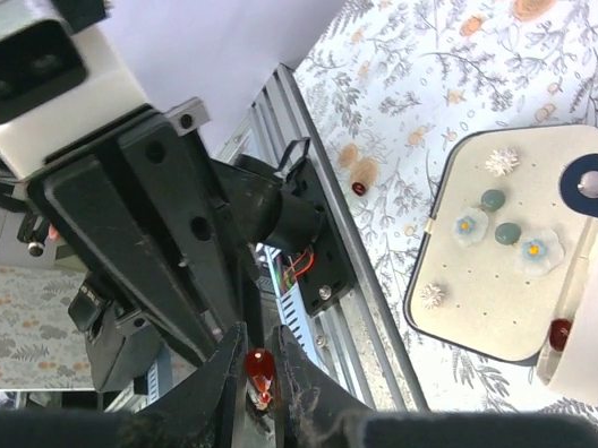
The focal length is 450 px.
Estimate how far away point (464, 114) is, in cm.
38.0
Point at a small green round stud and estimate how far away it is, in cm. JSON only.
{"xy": [510, 231], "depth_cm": 28.4}
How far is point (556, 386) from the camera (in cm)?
17.6
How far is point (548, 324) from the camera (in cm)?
25.9
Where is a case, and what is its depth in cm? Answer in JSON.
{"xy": [497, 311], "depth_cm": 28.6}
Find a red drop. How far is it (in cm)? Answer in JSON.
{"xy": [560, 330], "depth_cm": 25.1}
